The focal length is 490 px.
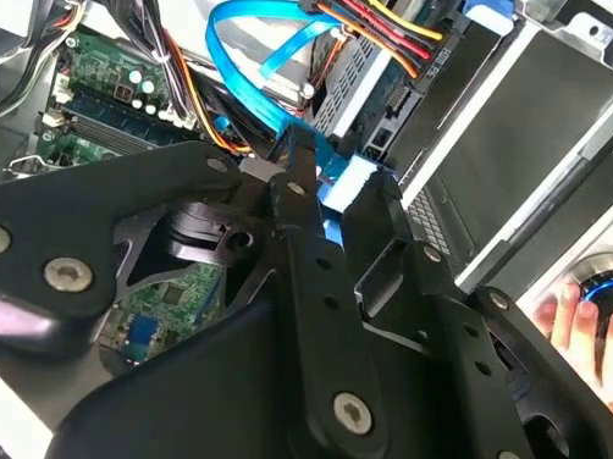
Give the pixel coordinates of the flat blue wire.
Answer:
(270,72)

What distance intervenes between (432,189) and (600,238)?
0.215m

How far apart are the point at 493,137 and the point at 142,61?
8.76 inches

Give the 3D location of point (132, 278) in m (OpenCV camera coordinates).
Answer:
(-0.035, 0.010, 0.097)

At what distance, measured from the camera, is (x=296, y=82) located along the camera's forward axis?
32.8 cm

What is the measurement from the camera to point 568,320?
0.429m

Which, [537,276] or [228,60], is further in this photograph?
[537,276]

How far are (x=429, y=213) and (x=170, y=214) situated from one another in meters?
0.213

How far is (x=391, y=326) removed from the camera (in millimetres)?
110

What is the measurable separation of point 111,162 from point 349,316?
0.174 feet

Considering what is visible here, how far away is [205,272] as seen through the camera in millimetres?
411

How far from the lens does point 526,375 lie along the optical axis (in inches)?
4.07

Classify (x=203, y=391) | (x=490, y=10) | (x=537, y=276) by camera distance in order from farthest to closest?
(x=537, y=276) > (x=490, y=10) > (x=203, y=391)

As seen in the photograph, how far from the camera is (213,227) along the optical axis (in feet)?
0.337

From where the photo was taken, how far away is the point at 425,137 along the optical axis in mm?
191

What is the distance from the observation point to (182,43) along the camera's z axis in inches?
12.47

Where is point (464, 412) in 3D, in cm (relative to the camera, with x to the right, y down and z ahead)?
(2.4, 2.8, 7.5)

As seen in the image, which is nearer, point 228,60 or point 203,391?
point 203,391
